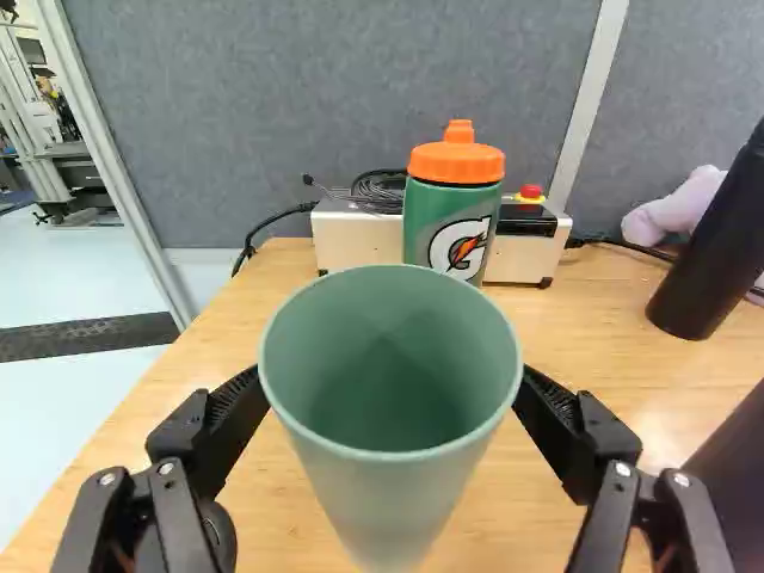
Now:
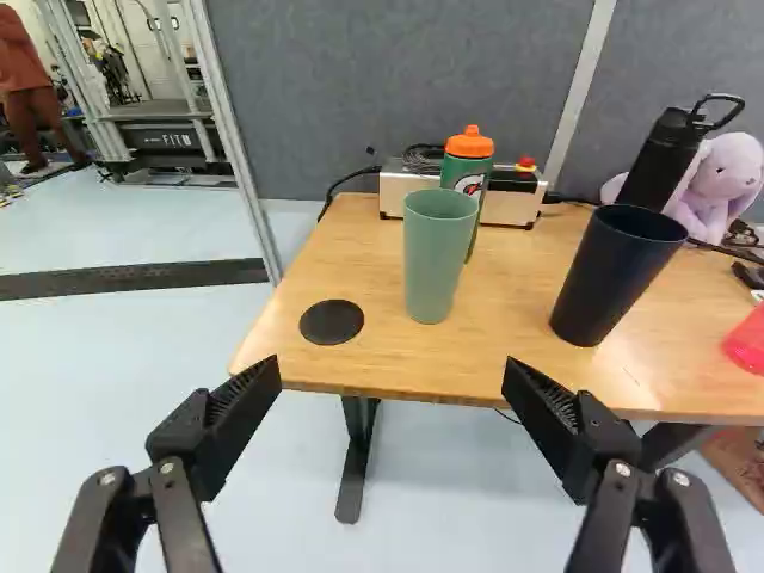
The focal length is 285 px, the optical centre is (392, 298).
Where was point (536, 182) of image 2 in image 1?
[554, 220]
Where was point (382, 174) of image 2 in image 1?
[317, 215]
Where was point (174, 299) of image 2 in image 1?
[88, 369]
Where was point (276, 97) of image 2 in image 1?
[168, 110]
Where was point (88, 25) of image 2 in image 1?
[44, 64]
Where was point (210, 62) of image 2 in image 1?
[66, 66]
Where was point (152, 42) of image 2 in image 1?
hidden
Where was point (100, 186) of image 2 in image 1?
[36, 230]
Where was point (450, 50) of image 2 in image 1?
[412, 40]
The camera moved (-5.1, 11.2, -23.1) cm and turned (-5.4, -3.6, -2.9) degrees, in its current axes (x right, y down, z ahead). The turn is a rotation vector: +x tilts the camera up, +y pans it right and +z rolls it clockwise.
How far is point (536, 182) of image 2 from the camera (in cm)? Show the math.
Match in image 1: (554, 220)
Lens distortion: small
Corrected for the turn = (554, 220) rotated by (5.4, 3.6, 2.9) degrees = (589, 196)
Parallax in x = 589 - 536 = 53 px
Pixels from centre = 589 - 392 = 197 px
Depth = (focal length · move right - pixels from centre · move ahead) / parallax = (285 · (-5.1) - 197 · (-23.1)) / 53 = (-1453.5 - (-4550.7)) / 53 = 3097.2 / 53 = 58.4 cm
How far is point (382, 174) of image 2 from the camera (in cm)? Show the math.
Match in image 1: (317, 215)
Lens distortion: small
Corrected for the turn = (317, 215) rotated by (5.4, 3.6, 2.9) degrees = (339, 183)
Parallax in x = 339 - 382 = -43 px
Pixels from centre = 339 - 392 = -53 px
Depth = (focal length · move right - pixels from centre · move ahead) / parallax = (285 · (-5.1) - (-53) · (-23.1)) / (-43) = (-1453.5 - 1224.3) / (-43) = -2677.8 / (-43) = 62.3 cm
